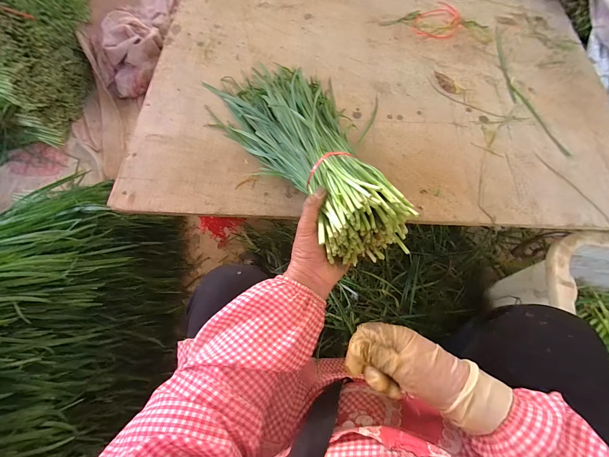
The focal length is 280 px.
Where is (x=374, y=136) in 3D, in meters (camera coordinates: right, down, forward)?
(0.127, -0.169, 0.519)

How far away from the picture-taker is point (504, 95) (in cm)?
55.2

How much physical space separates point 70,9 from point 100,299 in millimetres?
991

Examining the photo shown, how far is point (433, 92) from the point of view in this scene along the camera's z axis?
1.855 ft

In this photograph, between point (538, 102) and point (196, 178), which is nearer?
point (196, 178)

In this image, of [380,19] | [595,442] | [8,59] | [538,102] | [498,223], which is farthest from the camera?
[8,59]

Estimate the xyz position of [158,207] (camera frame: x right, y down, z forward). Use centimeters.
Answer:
(-24.3, -3.6, 47.2)

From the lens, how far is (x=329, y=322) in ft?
1.901

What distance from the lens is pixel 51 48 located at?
2.884 ft

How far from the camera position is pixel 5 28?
75.8cm

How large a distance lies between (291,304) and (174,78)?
53.5 cm

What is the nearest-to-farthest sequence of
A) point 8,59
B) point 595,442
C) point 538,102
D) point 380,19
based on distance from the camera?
point 595,442
point 538,102
point 380,19
point 8,59

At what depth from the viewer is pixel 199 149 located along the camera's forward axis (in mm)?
516

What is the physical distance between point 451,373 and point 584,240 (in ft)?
1.287

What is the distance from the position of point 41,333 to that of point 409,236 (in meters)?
0.734

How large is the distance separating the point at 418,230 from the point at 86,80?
4.121 feet

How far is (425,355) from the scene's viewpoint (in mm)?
268

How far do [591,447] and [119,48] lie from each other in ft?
4.593

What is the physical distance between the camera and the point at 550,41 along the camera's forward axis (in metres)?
0.608

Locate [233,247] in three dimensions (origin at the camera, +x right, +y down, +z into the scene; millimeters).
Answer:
(-210, 56, 833)

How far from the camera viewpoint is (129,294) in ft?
2.131

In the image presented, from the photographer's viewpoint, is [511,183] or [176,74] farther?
[176,74]

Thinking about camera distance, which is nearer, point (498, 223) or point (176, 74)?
point (498, 223)
